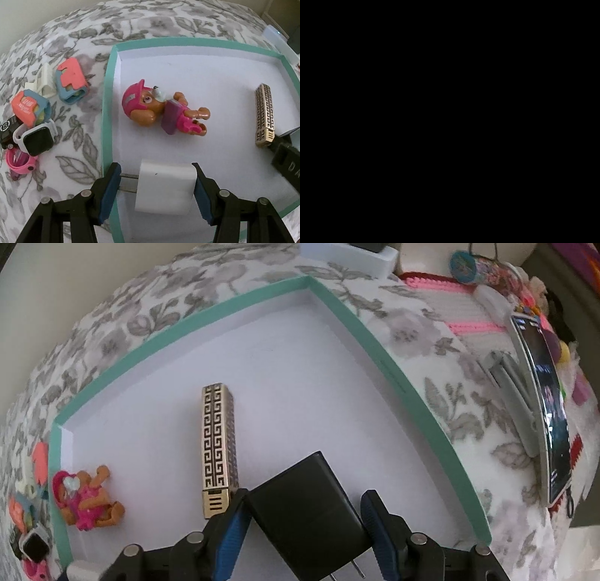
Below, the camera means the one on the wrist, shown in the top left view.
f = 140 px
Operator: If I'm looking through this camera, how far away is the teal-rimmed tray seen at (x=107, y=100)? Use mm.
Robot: 136 millimetres
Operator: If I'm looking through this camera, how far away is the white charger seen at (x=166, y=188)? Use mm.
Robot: 90 millimetres
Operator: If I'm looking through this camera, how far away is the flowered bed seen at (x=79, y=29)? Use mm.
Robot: 228 millimetres
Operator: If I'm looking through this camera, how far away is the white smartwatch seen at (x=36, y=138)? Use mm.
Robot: 123 millimetres
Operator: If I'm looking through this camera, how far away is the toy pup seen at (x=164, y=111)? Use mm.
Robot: 125 millimetres
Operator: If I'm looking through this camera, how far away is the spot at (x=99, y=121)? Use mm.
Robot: 157 millimetres
